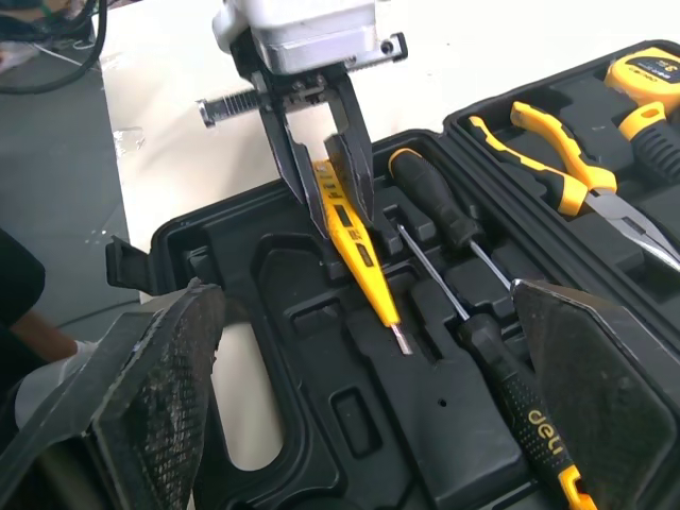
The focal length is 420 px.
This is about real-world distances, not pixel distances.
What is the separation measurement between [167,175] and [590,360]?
0.321 metres

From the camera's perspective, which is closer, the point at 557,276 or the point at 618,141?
the point at 557,276

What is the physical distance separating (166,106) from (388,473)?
37.0 centimetres

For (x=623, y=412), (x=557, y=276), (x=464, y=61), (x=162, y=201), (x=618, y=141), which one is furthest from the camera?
(x=464, y=61)

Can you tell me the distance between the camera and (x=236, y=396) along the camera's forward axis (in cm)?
20.3

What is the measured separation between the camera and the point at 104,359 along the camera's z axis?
62 millimetres

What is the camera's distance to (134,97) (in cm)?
41.7

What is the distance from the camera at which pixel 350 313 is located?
21.0 cm

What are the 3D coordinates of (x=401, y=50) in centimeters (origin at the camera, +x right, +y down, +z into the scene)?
(3.4, -11.0, 22.4)

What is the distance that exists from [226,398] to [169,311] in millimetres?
144

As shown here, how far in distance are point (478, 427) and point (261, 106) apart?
183mm

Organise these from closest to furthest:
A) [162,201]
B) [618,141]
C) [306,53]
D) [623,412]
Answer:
1. [623,412]
2. [306,53]
3. [618,141]
4. [162,201]

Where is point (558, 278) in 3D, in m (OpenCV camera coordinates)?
(0.106, 0.011, 0.198)

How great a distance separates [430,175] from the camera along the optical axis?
0.248 metres

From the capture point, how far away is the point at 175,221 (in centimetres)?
25.5

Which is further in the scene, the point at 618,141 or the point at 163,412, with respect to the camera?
the point at 618,141

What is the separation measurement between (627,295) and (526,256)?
1.84 inches

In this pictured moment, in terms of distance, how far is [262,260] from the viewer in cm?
24.2

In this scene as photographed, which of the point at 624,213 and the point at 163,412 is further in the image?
the point at 624,213

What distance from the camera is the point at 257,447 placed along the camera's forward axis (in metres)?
0.185

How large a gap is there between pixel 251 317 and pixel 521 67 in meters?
0.310

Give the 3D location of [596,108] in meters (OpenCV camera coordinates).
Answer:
(0.168, -0.094, 0.268)

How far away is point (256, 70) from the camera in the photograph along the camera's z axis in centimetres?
21.1
